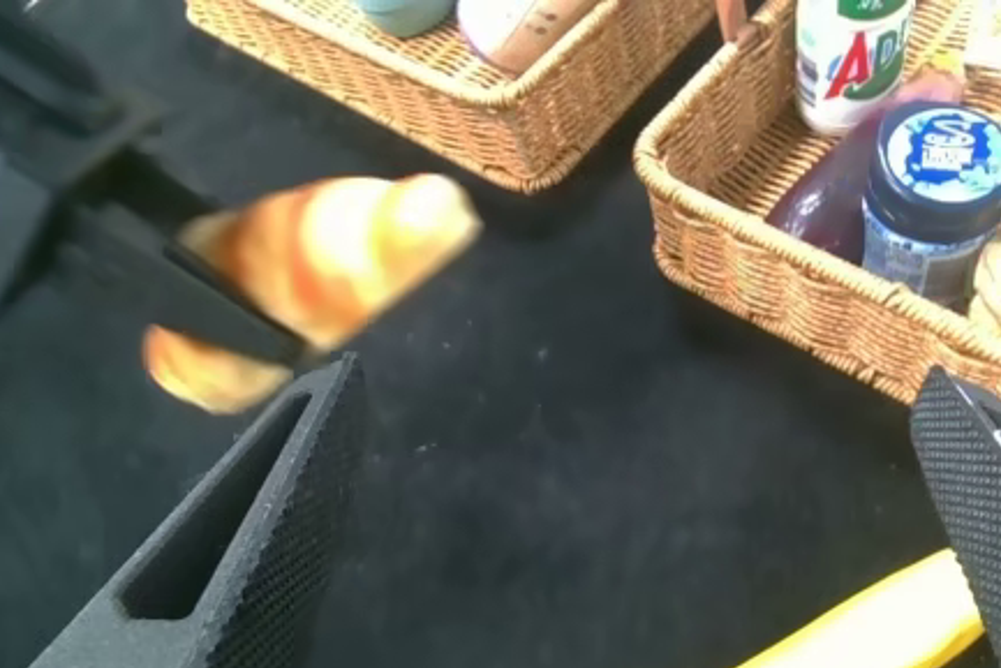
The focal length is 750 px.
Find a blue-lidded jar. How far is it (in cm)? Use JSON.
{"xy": [942, 176], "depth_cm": 25.9}
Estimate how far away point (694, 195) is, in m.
0.310
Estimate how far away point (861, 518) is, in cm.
30.6
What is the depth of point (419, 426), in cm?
37.9
